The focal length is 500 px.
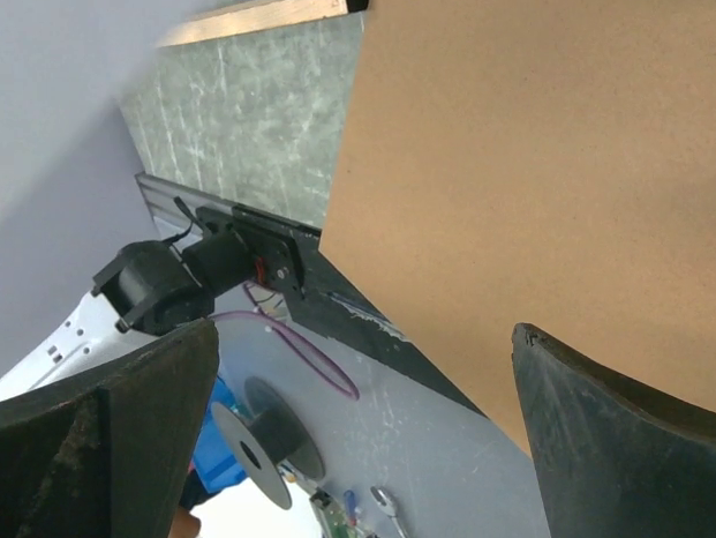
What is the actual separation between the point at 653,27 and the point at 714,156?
57 millimetres

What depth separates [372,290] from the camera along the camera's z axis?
0.41 metres

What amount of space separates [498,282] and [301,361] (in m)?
0.37

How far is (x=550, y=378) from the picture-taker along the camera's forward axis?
0.11m

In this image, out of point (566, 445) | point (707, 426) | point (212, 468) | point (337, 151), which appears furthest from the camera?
point (212, 468)

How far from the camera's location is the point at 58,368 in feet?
1.52

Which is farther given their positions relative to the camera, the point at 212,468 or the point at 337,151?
the point at 212,468

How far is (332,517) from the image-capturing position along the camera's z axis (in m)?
0.80

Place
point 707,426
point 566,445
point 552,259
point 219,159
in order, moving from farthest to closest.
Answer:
point 219,159 → point 552,259 → point 566,445 → point 707,426

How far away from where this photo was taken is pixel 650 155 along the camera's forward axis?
8.27 inches

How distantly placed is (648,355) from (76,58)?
73.4 centimetres

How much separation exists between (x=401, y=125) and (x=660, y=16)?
154 mm

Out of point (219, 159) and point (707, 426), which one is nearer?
point (707, 426)

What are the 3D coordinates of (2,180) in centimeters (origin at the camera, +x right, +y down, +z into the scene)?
(-44.9, -11.2, 64.9)

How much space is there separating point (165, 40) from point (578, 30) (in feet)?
1.39

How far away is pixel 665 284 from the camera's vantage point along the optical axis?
9.08 inches

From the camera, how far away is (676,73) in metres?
0.19

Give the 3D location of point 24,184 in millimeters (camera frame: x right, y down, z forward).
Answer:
(-432, -110, 665)

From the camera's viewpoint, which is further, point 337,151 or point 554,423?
point 337,151

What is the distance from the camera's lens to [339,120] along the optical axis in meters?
0.36

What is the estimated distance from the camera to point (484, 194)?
28.7 centimetres

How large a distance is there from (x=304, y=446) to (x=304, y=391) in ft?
0.51

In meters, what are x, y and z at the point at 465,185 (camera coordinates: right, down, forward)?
(0.064, -0.050, 0.294)
